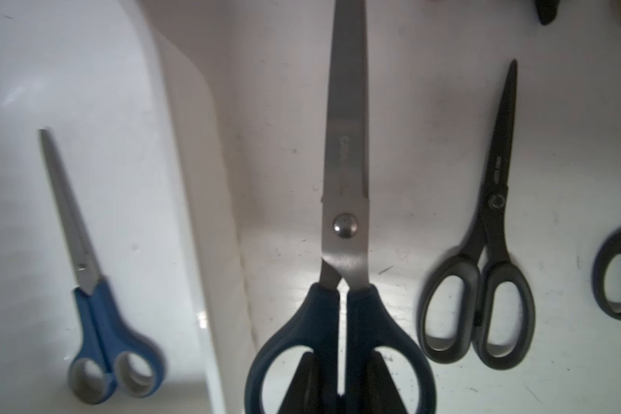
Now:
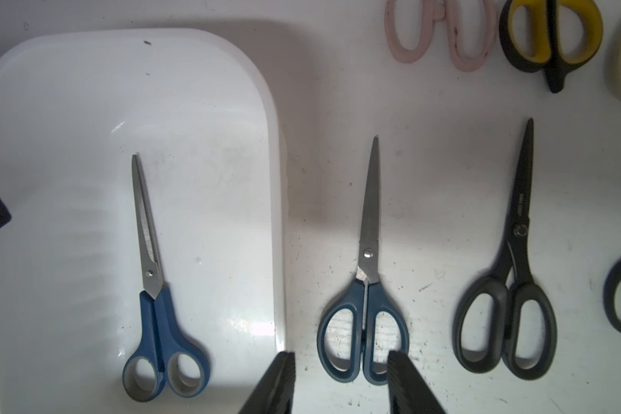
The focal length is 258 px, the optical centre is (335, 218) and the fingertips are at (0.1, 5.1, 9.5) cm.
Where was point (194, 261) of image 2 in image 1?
[130, 250]
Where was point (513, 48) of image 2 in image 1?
out of view
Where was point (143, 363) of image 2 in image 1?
[90, 364]
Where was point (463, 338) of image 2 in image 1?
[428, 326]
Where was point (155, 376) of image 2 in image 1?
[104, 378]
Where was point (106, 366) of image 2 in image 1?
[52, 371]
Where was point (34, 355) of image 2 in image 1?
out of view
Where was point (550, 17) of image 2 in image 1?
out of view
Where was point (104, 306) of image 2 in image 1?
[42, 308]
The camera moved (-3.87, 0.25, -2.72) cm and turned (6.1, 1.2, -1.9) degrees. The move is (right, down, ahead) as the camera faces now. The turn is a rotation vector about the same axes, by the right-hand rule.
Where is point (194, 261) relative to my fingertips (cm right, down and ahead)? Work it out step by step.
Same point in image 1: (130, 250)
Lens distortion: small
With the camera's turn undone = (130, 250) rotated by (-6.1, -1.2, 1.9) degrees = (116, 272)
Shift in x = 116 − 194 = -78 px
Pixels from centre = 116 − 335 = -219 px
Depth = (focal length × move right − pixels from centre × move ahead) / shift = (258 × (-3.87) − (-219) × (-2.72)) / (-78) = (-998.46 − 595.68) / (-78) = -1594.14 / (-78) = 20.4 cm
Right of the camera ≈ -11.2 cm
Down from the camera ≈ 3.2 cm
From the fingertips = (right, down, depth) − fingertips = (-11.2, 3.2, 20.4) − (0.1, 5.1, 9.5) = (-11.3, -1.9, 10.9) cm
Between the fingers? no
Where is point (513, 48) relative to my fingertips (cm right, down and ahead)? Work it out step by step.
Same point in image 1: out of view, so can't triangulate
Depth by eye ≈ 17.2 cm
Right of the camera ≈ 11.8 cm
Down from the camera ≈ -10.5 cm
From the fingertips = (right, down, depth) − fingertips = (11.8, -10.5, 17.2) − (0.1, 5.1, 9.5) = (11.7, -15.6, 7.7) cm
Between the fingers? no
